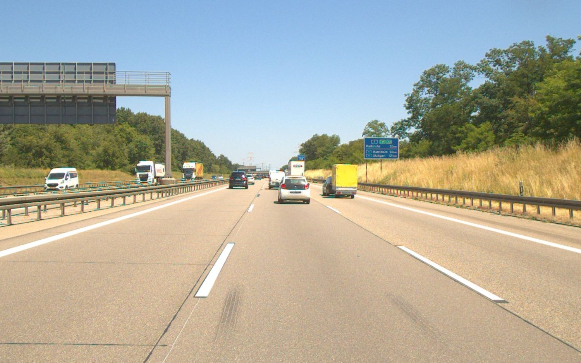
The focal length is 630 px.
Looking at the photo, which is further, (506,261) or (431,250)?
(431,250)

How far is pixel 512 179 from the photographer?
31339 millimetres

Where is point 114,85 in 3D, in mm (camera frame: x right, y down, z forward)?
(-13327, -6911, 47247)

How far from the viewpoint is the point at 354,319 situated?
21.4 ft

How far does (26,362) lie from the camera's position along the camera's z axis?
490cm

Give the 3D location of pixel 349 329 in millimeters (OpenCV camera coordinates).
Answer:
(578, 1389, 6162)

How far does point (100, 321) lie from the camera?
20.3 ft

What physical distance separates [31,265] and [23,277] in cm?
122

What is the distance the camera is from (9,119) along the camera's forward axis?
48097 mm

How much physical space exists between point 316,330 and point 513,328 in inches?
77.5

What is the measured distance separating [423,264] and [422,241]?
3.77 meters

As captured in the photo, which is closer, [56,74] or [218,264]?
[218,264]

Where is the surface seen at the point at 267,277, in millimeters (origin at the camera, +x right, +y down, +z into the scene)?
(-340, 1322, 9023)

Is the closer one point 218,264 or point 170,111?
point 218,264

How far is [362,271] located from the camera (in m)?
9.78

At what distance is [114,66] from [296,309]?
44700 mm

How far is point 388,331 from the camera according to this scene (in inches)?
237

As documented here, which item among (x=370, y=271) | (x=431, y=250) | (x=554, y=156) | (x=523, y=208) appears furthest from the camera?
(x=554, y=156)

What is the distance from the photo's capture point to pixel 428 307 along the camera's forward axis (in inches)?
283

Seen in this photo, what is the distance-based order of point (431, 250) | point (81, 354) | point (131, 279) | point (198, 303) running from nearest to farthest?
point (81, 354)
point (198, 303)
point (131, 279)
point (431, 250)

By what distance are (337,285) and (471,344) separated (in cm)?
299

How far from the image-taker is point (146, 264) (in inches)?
399

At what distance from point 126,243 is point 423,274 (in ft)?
21.1
